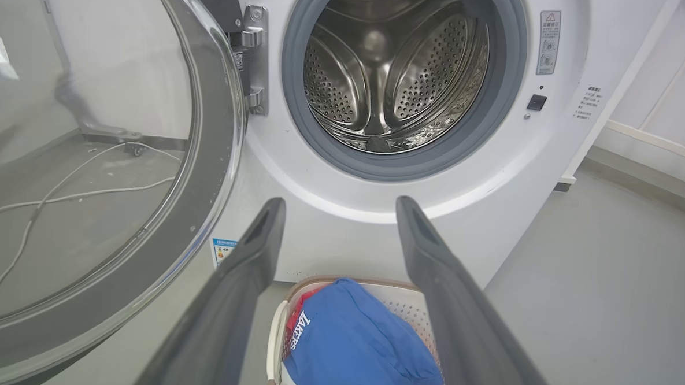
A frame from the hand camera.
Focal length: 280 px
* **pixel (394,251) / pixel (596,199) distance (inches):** 45.3
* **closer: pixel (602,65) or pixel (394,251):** pixel (602,65)
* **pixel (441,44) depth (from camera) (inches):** 28.0
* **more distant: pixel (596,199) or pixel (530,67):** pixel (596,199)
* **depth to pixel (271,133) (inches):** 17.5
